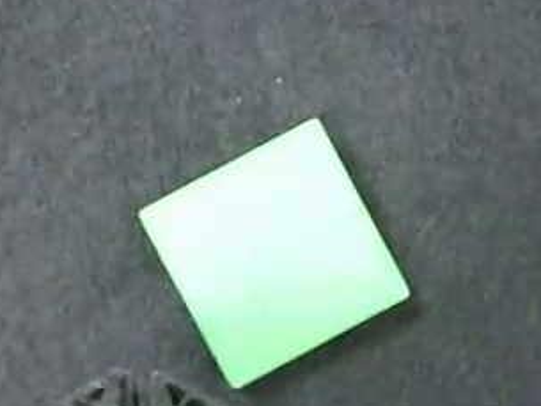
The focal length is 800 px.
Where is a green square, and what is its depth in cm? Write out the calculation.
Pixel: (279, 263)
Endpoints: (226, 163), (322, 343)
Apparent size = sqrt((322 - 226)**2 + (343 - 163)**2) = 204 px
Physical size ~ 3.5 cm
Distance = focal length * physical size / apparent size = 800 * 3.5 / 204 = 13.7 cm
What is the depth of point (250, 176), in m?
0.138
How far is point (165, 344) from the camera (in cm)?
14.6
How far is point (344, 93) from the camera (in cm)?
14.9
